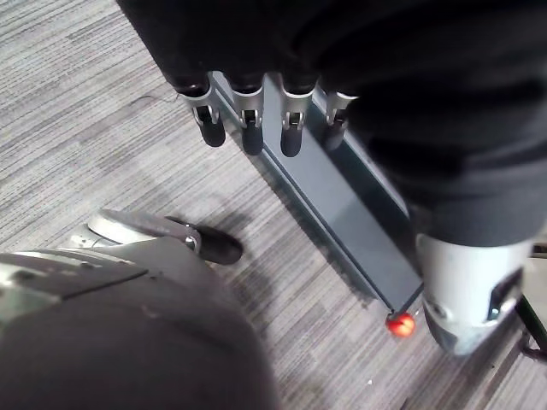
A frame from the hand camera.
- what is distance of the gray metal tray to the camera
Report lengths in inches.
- About 20.2 inches.
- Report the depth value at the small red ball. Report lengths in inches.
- About 23.9 inches.
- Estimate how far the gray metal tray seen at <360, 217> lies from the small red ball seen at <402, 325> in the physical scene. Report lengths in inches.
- About 11.9 inches.
